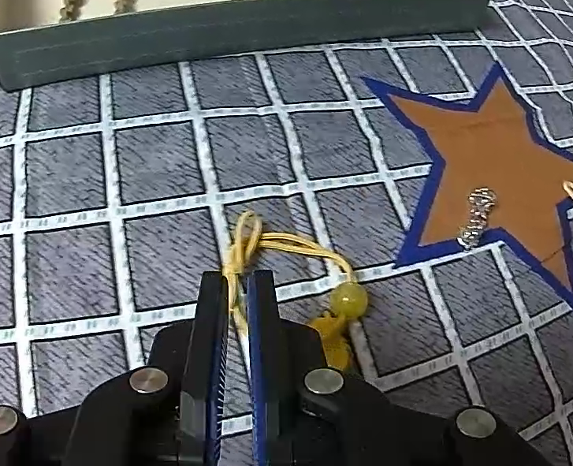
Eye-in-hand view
- Please tell me the depth of the surface at column 560, row 98 as seen from the camera. Measure in millimetres.
- 270mm.
- depth check: the surface at column 568, row 70 vs the surface at column 511, row 205, which is farther
- The surface at column 568, row 70.
- Guess how far the surface at column 420, row 210 is from the lens. Measure in millimetres.
- 207mm.
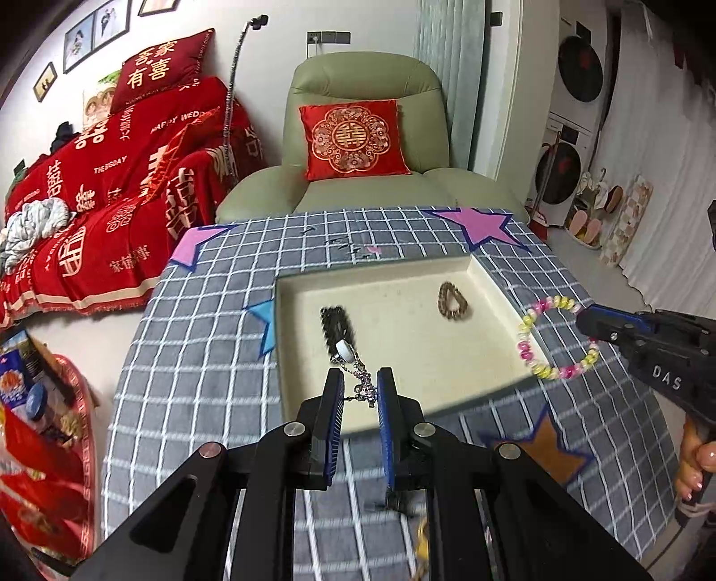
- Please tell me the depth of the surface at column 488, row 366 as seen from the camera. Measure in millimetres.
- 289mm.
- depth check: the surface at column 436, row 260 vs the surface at column 267, row 247, which is farther
- The surface at column 267, row 247.
- Guess how far the surface at column 312, row 526 is from the lens. Measure in millimetres.
- 174mm.
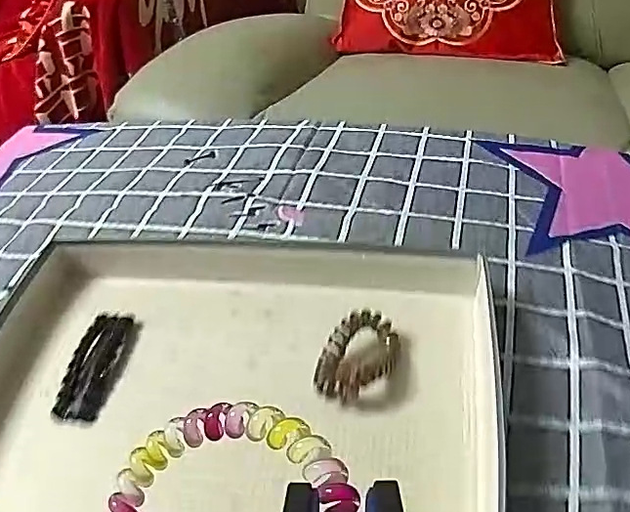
- Please tell me the depth of the surface at column 267, row 199 as seen from the camera. Measure in millimetres.
- 456mm.
- depth check: the surface at column 577, row 482 vs the surface at column 250, row 77, which is farther
- The surface at column 250, row 77.
- Guess how far the surface at column 354, row 18 is from the lens. Measure in millimetres.
- 1026mm.
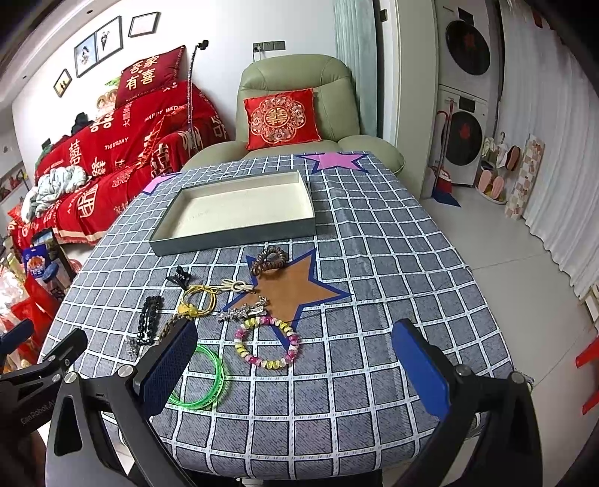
- Please tell me the depth of the surface at column 157, row 154 as seen from the camera. Measure in millimetres.
- 950mm.
- depth check: the surface at column 237, row 292 vs the surface at column 470, row 186, which is farther
- The surface at column 470, row 186.
- Guess how far the surface at column 426, row 400 is from the lens. Measure in millimetres.
- 64mm.
